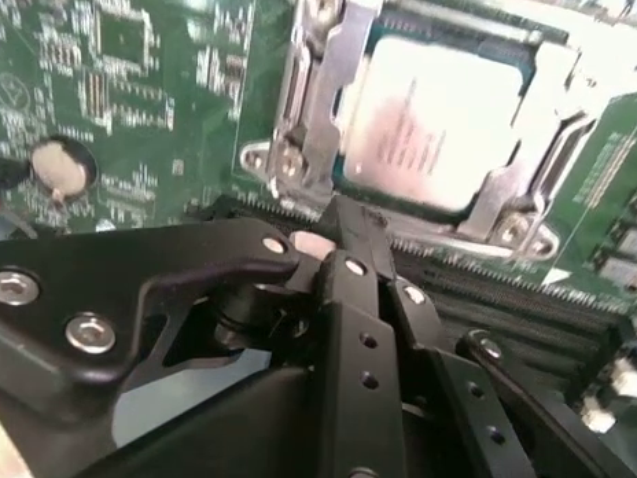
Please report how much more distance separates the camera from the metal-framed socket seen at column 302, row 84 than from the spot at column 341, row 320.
59 mm
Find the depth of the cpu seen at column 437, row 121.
149 mm
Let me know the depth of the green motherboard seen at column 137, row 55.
165 mm
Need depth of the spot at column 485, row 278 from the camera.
182 mm
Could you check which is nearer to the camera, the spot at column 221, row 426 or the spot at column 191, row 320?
The spot at column 221, row 426
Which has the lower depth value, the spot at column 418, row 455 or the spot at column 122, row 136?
The spot at column 418, row 455
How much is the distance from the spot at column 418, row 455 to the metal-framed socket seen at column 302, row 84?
106 mm
